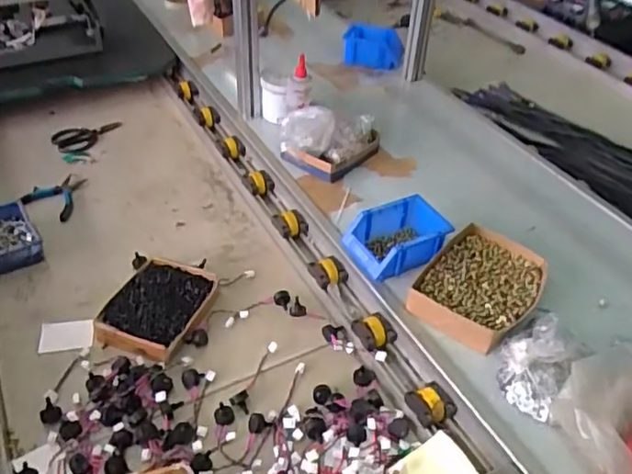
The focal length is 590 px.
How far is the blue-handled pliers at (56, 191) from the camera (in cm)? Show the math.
Edge pixels: (21, 196), (69, 218)
Physical span across the view ≈ 10.7 cm
Span in pixels = √((69 - 21)² + (218 - 196)²) = 53 px
Depth = focal length × physical span / span in pixels = 590 × 10.7 / 53 = 119.1 cm
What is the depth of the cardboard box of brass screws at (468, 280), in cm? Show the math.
Edge pixels: (431, 259), (527, 315)
Physical span across the view ≈ 17.9 cm
Span in pixels = √((527 - 431)² + (315 - 259)²) = 111 px
Depth = focal length × physical span / span in pixels = 590 × 17.9 / 111 = 95.1 cm
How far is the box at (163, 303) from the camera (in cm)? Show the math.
Edge pixels: (193, 266), (121, 350)
Physical span across the view ≈ 18.4 cm
Span in pixels = √((193 - 121)² + (350 - 266)²) = 111 px
Depth = focal length × physical span / span in pixels = 590 × 18.4 / 111 = 97.8 cm
